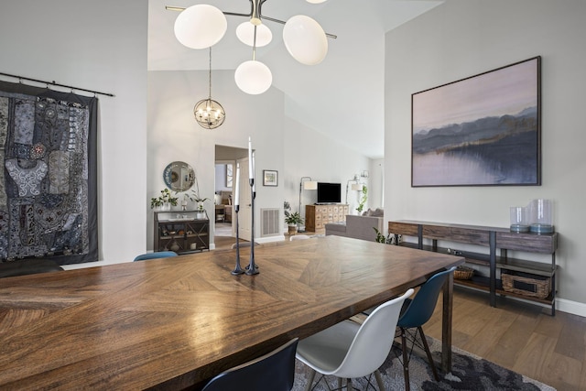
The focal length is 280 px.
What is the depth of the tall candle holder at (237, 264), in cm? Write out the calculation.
Endpoints: (238, 205), (237, 275)
True size ≈ 34.9 cm
Apparent size = √((238 − 237)² + (275 − 205)²) = 70 px
Depth = focal length × true size / apparent size = 280 × 34.9 / 70 = 139.6 cm
